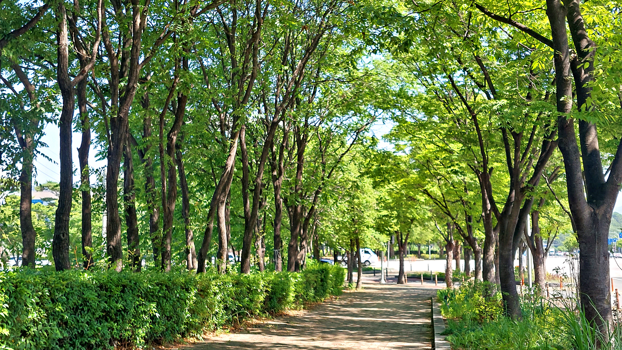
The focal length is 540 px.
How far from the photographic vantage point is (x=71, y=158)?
32.0ft

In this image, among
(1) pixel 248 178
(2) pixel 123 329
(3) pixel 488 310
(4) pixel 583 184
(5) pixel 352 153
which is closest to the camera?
(4) pixel 583 184

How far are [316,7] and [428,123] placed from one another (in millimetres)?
4517

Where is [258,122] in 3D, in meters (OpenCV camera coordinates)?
(-1.83, -1.85, 18.97)

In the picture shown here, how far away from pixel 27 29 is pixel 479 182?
1395cm

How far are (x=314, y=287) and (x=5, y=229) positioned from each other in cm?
1163

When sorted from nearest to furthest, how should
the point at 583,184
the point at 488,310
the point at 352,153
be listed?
1. the point at 583,184
2. the point at 488,310
3. the point at 352,153

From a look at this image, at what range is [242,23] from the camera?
43.0 feet

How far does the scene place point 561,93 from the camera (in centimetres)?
716

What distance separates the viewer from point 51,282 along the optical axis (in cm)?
694

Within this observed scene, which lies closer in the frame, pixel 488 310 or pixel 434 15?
pixel 434 15

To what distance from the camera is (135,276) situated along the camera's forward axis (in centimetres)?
934

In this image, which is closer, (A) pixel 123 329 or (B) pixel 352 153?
(A) pixel 123 329

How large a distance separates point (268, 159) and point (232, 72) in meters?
6.25

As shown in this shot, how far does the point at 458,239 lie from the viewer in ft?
117

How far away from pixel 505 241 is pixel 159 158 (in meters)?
11.2

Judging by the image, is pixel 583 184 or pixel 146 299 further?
pixel 146 299

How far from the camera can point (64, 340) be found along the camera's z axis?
7.31 metres

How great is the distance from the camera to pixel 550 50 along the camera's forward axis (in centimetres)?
948

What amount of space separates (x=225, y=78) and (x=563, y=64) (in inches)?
382

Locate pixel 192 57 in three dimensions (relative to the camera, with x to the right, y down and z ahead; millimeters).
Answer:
(-2589, -2556, 11789)

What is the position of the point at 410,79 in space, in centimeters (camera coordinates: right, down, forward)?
(330, -319, 1806)

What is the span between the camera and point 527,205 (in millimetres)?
13008
